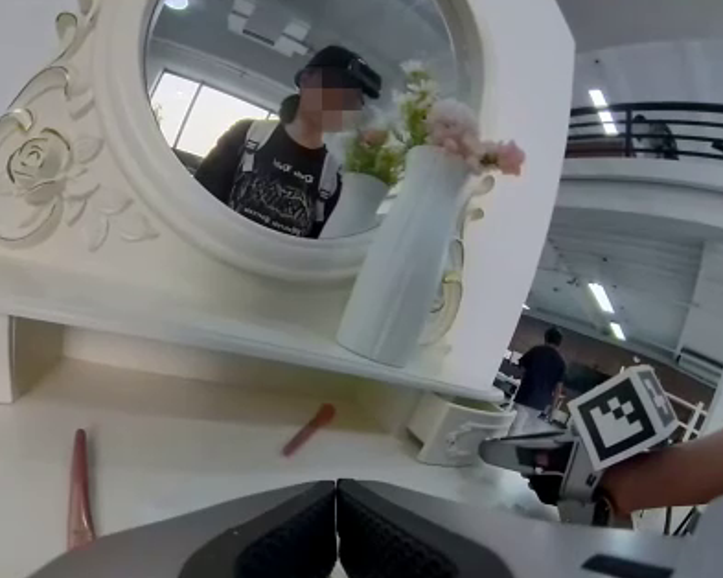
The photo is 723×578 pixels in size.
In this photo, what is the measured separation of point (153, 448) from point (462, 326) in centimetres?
49.9

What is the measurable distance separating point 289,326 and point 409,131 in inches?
10.04

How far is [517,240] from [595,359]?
5.315 metres

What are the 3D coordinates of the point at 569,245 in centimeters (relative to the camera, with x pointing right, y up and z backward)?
(270.2, 67.3, -329.9)

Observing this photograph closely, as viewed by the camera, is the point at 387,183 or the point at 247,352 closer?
the point at 247,352

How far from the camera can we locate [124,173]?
0.212 m

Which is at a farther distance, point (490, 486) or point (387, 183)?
point (387, 183)

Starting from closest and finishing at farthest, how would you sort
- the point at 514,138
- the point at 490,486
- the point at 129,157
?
the point at 129,157 < the point at 490,486 < the point at 514,138

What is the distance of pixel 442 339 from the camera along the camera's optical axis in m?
0.471

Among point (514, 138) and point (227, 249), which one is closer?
point (227, 249)

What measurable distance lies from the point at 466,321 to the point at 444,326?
0.075 meters

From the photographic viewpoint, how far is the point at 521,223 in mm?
580

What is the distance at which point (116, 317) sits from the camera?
0.455 feet

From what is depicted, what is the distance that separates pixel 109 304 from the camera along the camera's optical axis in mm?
155

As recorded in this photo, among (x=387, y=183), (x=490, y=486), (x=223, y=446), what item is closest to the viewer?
(x=223, y=446)

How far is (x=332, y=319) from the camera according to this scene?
13.62 inches

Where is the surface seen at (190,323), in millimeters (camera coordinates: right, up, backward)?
(-124, -20, -179)

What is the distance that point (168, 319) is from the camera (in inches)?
6.63

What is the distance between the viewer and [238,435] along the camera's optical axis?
20.2 centimetres

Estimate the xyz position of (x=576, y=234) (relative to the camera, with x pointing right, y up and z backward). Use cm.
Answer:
(245.0, 72.3, -286.1)

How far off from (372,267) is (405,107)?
0.184 metres

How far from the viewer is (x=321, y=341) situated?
0.278 m

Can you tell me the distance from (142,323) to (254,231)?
15.3cm
